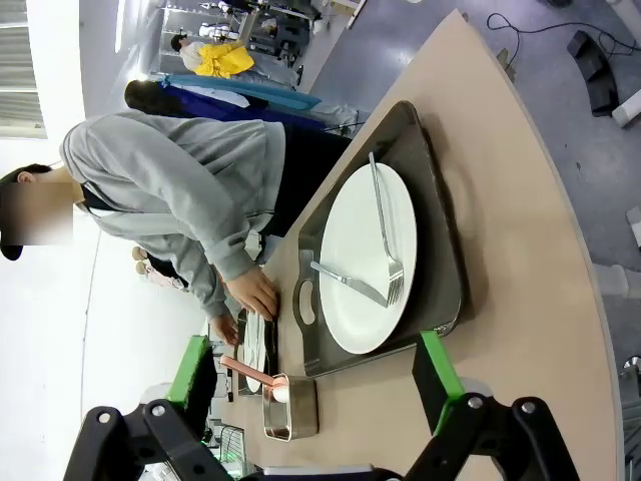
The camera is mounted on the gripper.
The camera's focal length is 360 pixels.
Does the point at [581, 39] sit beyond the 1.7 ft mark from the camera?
yes

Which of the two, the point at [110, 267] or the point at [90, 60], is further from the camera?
point at [110, 267]

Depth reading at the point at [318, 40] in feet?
11

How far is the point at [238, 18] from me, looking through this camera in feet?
12

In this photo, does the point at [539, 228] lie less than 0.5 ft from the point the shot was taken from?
no

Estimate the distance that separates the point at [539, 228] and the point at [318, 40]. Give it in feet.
13

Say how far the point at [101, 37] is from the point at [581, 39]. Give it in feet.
13

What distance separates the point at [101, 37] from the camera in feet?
9

